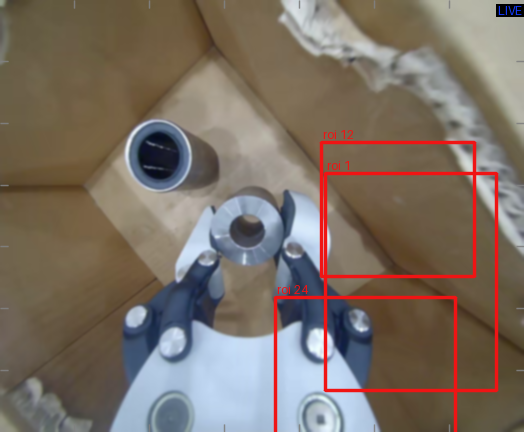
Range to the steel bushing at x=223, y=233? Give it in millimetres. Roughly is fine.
about 98 mm
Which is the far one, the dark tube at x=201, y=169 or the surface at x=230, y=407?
the dark tube at x=201, y=169
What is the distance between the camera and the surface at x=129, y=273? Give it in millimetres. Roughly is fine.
about 200 mm
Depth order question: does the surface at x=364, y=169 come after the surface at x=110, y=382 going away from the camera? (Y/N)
N
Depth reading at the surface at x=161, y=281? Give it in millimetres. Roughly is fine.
about 225 mm
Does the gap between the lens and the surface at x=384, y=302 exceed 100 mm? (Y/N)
Y
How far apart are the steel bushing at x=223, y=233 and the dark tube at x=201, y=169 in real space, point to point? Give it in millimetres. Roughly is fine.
about 78 mm
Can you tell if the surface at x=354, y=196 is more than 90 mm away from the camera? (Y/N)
Y
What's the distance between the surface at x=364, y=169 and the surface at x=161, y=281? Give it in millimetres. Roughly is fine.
about 233 mm
